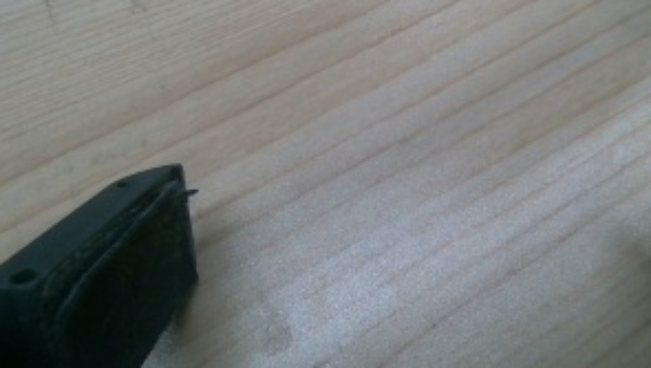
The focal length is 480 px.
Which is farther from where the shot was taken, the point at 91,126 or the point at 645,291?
the point at 91,126

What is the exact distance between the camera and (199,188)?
0.349 feet

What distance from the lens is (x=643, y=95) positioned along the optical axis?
10.5cm

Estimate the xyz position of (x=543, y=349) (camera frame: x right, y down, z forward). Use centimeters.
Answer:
(4.0, 3.1, 8.7)

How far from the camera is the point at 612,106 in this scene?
105 millimetres

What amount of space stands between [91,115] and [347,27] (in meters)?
0.07

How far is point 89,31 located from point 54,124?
2.8 cm

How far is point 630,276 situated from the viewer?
0.09 metres

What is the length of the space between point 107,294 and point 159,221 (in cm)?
1.4

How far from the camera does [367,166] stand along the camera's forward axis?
0.10 meters

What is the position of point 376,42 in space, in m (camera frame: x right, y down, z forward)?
(0.013, -0.036, 0.118)

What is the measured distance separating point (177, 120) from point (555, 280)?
0.09 m

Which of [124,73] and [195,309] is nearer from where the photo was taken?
[195,309]

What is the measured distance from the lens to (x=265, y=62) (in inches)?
4.65

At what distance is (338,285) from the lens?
0.312 ft

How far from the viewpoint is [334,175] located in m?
0.10

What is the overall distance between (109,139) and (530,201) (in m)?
0.10

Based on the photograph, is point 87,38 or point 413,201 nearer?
point 413,201

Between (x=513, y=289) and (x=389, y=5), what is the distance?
7.7cm

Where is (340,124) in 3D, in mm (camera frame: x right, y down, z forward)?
(4, -14, 109)

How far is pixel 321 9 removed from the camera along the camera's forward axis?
12.4cm
